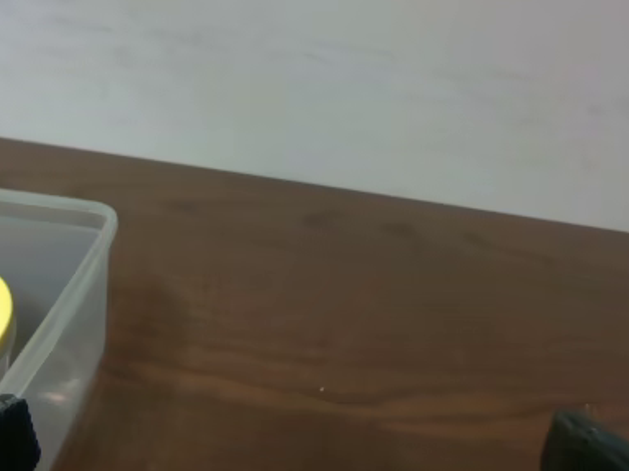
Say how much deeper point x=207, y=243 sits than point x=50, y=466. 0.212 m
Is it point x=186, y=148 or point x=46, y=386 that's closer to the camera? point x=46, y=386
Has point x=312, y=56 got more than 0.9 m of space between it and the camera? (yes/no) no
